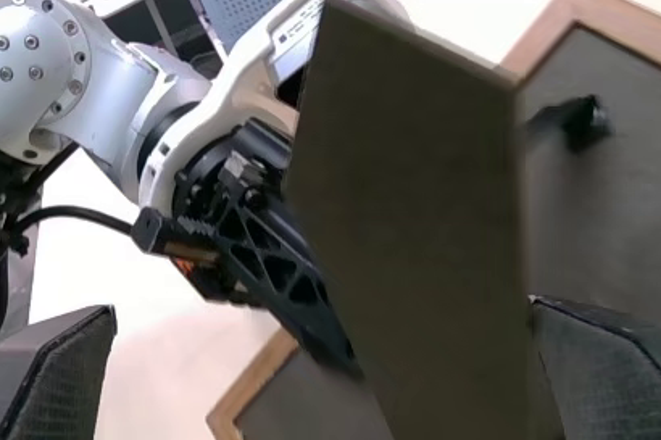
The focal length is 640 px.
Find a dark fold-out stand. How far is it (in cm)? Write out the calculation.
Location: (413, 263)
Endpoints: (317, 265), (522, 249)
Apparent size = √((522 − 317)² + (265 − 249)²) = 206 px
Actual size ≈ 3.7 cm
Distance from the camera = focal length × actual size / apparent size = 640 × 3.7 / 206 = 11.5 cm
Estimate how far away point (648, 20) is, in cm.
16.7
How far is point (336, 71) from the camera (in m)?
0.095
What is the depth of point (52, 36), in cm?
25.2
